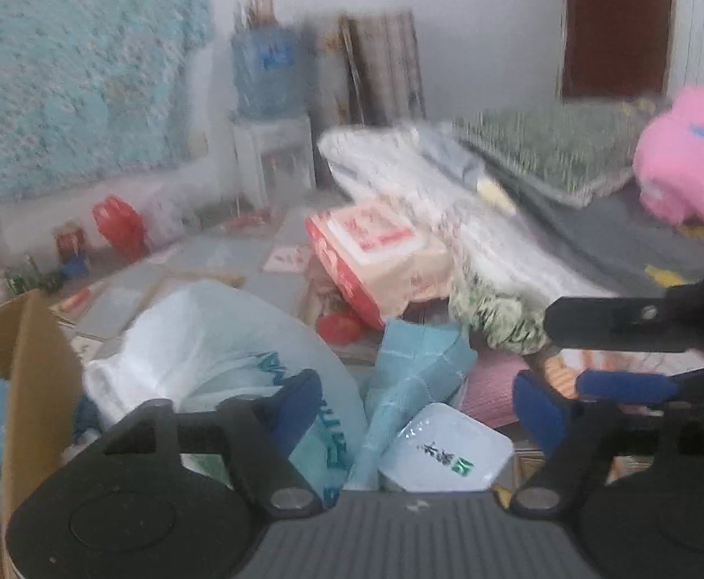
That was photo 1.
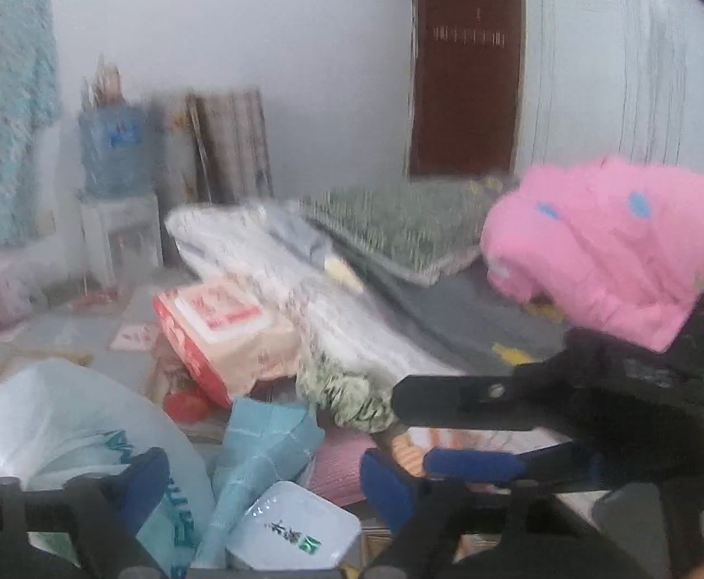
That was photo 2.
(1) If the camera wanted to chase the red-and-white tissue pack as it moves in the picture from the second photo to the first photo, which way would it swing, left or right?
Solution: right
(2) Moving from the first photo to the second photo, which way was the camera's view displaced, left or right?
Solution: right
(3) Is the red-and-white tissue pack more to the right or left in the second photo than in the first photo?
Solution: left
